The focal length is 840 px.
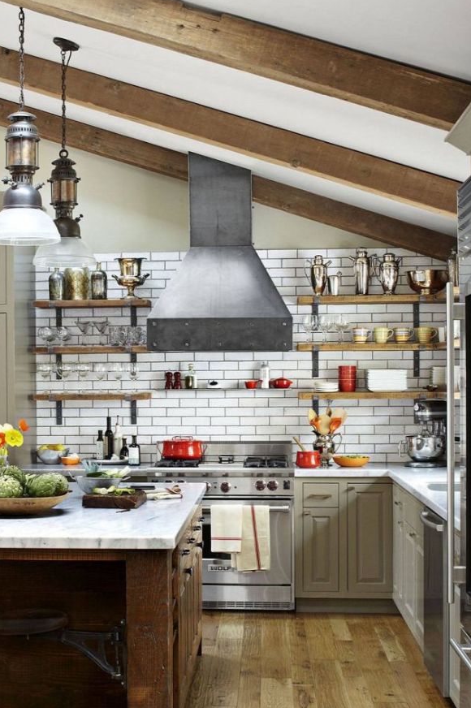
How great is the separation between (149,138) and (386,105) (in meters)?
3.06

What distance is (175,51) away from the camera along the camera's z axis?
3962 millimetres

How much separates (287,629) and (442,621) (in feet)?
5.32

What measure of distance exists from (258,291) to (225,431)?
1.19 metres

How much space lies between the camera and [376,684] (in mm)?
4386

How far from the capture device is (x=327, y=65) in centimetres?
347

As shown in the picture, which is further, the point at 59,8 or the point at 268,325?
the point at 268,325

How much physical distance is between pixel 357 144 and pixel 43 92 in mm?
2042

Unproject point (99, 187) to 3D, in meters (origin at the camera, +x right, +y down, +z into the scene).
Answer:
(-1.08, -1.32, 6.65)

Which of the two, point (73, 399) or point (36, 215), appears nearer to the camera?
point (36, 215)

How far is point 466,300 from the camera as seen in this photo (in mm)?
2998

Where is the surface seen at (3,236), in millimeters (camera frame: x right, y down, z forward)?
(-934, -472, 3375)

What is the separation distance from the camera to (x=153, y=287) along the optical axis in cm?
656

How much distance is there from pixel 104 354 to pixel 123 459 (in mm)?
893

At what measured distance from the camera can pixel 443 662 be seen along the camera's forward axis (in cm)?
404

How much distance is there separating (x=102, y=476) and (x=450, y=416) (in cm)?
179

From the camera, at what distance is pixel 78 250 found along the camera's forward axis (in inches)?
160

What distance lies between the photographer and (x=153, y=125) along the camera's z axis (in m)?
5.22

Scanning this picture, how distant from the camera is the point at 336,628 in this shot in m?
5.46

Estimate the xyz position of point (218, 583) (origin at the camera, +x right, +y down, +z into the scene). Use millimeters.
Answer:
(-121, 1593, 5782)

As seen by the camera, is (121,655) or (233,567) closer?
(121,655)
